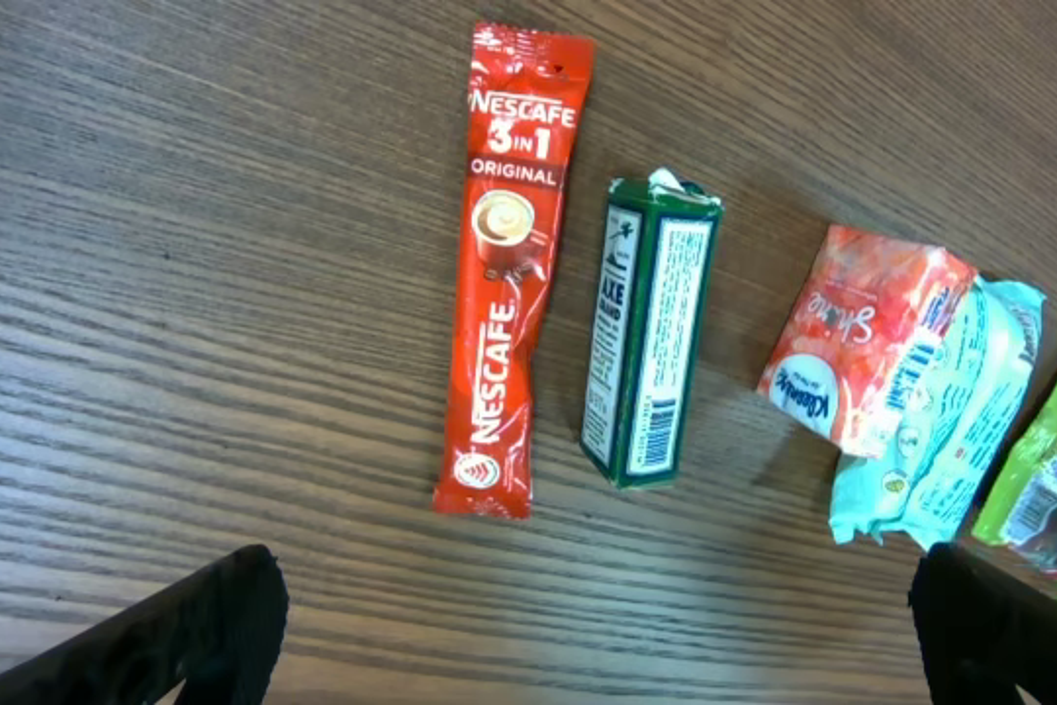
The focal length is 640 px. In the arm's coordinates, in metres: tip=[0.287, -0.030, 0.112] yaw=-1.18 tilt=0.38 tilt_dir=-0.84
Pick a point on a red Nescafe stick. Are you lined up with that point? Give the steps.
Red Nescafe stick: at (505, 275)
Where the gripper would land: (468, 347)
Gap right in the picture: about 0.012 m
Gap up in the picture: about 0.022 m
Picture right, in the arm's axes = (cos(yaw), sin(yaw)) = (cos(-1.18), sin(-1.18)) = (0.381, -0.925)
Picture up, in the arm's axes = (-sin(yaw), cos(yaw)) = (0.925, 0.381)
Move = gap right * picture right + gap up * picture up = 0.012 * (0.381, -0.925) + 0.022 * (0.925, 0.381) = (0.025, -0.003) m
Target = tip + move = (0.287, -0.030) + (0.025, -0.003) = (0.312, -0.033) m
Length of the move = sqrt(0.025^2 + (-0.003)^2) = 0.025 m
Lined up (within 0.02 m)? 0.025 >= 0.02, so no
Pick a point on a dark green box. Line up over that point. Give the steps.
Dark green box: at (644, 333)
Where the gripper would land: (468, 347)
Gap right in the picture: about 0.049 m
Gap up in the picture: about 0.007 m
Picture right, in the arm's axes = (cos(yaw), sin(yaw)) = (cos(-1.18), sin(-1.18)) = (0.381, -0.925)
Picture up, in the arm's axes = (-sin(yaw), cos(yaw)) = (0.925, 0.381)
Move = gap right * picture right + gap up * picture up = 0.049 * (0.381, -0.925) + 0.007 * (0.925, 0.381) = (0.025, -0.043) m
Target = tip + move = (0.287, -0.030) + (0.025, -0.043) = (0.312, -0.073) m
Length of the move = sqrt(0.025^2 + (-0.043)^2) = 0.050 m
Already lined up (within 0.02 m)? 0.050 >= 0.02, so no
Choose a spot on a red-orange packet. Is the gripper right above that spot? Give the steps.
Red-orange packet: at (866, 343)
Where the gripper would land: (468, 347)
Gap right in the picture: about 0.128 m
Gap up in the picture: about -0.002 m
Picture right, in the arm's axes = (cos(yaw), sin(yaw)) = (cos(-1.18), sin(-1.18)) = (0.381, -0.925)
Picture up, in the arm's axes = (-sin(yaw), cos(yaw)) = (0.925, 0.381)
Move = gap right * picture right + gap up * picture up = 0.128 * (0.381, -0.925) + (-0.002) * (0.925, 0.381) = (0.047, -0.119) m
Target = tip + move = (0.287, -0.030) + (0.047, -0.119) = (0.334, -0.149) m
Length of the move = sqrt(0.047^2 + (-0.119)^2) = 0.128 m
Lined up (within 0.02 m)? 0.128 >= 0.02, so no
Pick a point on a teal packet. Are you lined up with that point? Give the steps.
Teal packet: at (944, 429)
Where the gripper would land: (468, 347)
Gap right in the picture: about 0.186 m
Gap up in the picture: about -0.047 m
Picture right, in the arm's axes = (cos(yaw), sin(yaw)) = (cos(-1.18), sin(-1.18)) = (0.381, -0.925)
Picture up, in the arm's axes = (-sin(yaw), cos(yaw)) = (0.925, 0.381)
Move = gap right * picture right + gap up * picture up = 0.186 * (0.381, -0.925) + (-0.047) * (0.925, 0.381) = (0.027, -0.190) m
Target = tip + move = (0.287, -0.030) + (0.027, -0.190) = (0.314, -0.220) m
Length of the move = sqrt(0.027^2 + (-0.190)^2) = 0.192 m
Lined up (within 0.02 m)? 0.192 >= 0.02, so no
